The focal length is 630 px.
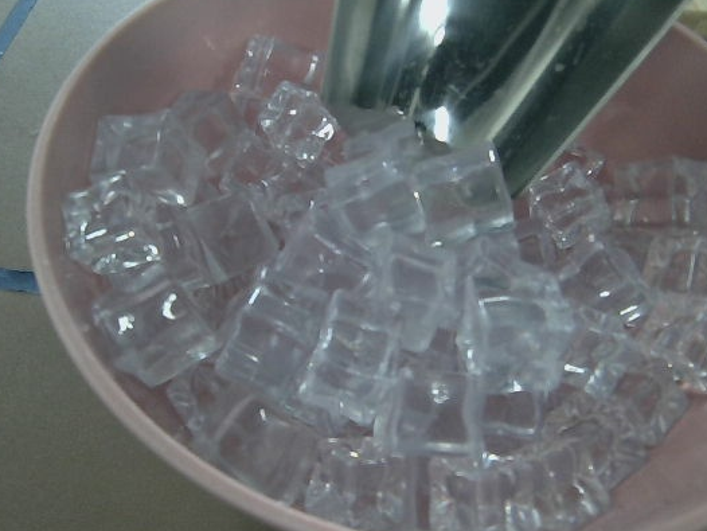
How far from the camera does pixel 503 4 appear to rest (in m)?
0.181

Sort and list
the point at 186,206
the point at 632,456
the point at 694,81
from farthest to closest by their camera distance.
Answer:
the point at 694,81 → the point at 186,206 → the point at 632,456

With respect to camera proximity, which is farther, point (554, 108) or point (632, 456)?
point (554, 108)

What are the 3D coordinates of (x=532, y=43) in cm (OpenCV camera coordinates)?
(5.2, -6.4, 18.2)

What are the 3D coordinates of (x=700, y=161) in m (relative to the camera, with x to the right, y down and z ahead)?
(0.111, -0.033, 0.204)

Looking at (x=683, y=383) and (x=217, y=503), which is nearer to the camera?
(x=683, y=383)

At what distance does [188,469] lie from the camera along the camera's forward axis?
11.3cm

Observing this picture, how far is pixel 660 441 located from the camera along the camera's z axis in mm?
163

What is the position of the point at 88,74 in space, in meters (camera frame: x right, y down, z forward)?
(-0.075, -0.054, 0.175)

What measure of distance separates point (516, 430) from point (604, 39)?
0.353 feet

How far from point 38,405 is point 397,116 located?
158 mm

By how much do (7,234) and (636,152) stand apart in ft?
0.798

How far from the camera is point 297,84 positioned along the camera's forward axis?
8.66 inches

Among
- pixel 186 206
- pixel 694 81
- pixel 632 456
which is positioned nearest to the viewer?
pixel 632 456

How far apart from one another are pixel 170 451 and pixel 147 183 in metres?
0.089

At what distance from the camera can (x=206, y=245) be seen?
0.579ft

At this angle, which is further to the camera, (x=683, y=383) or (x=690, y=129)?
(x=690, y=129)

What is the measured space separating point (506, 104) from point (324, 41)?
7.8cm

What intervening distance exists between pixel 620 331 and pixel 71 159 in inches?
6.27

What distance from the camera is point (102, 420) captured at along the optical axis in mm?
210

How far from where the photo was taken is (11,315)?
230mm

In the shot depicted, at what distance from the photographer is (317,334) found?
0.169m

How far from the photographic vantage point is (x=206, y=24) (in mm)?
207
